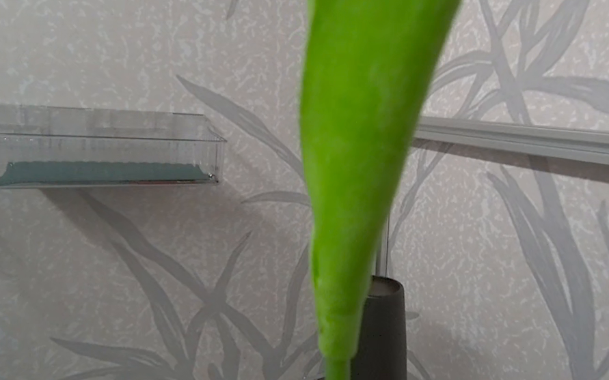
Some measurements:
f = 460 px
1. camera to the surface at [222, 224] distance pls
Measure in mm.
About 726 mm from the camera.
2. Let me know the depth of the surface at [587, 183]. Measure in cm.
Its depth is about 49.2 cm.
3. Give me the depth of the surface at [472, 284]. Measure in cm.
Looks like 65.3 cm.
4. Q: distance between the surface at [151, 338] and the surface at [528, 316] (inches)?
Roughly 21.1 in in a straight line.
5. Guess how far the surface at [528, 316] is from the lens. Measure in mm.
570 mm or so.
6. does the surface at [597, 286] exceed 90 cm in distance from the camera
No.
